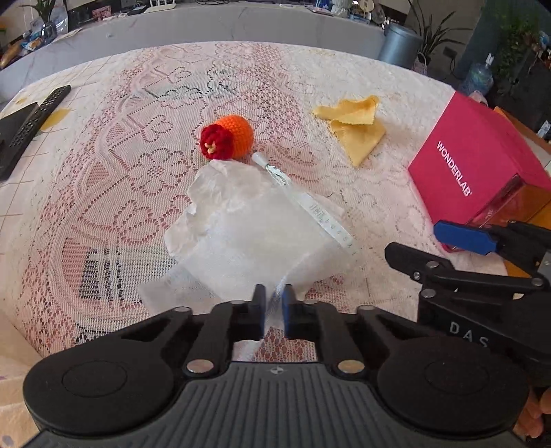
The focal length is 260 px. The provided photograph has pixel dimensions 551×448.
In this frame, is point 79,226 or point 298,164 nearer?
point 79,226

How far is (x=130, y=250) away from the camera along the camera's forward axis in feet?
0.586

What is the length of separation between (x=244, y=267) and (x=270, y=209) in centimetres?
4.2

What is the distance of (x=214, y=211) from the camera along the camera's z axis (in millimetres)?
172

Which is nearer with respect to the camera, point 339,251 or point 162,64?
point 339,251

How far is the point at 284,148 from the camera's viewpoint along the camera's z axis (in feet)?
0.841

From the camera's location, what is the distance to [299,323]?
9.8 cm

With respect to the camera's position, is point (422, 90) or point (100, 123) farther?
point (422, 90)

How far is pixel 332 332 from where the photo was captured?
78 mm

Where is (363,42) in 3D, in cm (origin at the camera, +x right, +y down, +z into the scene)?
(59.3, -128.4, 133.0)

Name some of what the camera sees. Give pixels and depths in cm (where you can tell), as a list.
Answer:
- orange crocheted ball (229, 136): 20.4 cm
- crumpled white mesh bag (241, 227)

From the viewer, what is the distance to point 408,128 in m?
0.328

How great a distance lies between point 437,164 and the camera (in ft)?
0.730

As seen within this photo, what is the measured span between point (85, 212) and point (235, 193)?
148 mm

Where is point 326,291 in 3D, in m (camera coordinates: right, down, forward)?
(0.037, 0.045, 0.186)

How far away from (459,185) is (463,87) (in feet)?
8.611

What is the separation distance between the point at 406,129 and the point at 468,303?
32.1cm

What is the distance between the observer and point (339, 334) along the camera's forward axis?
76mm
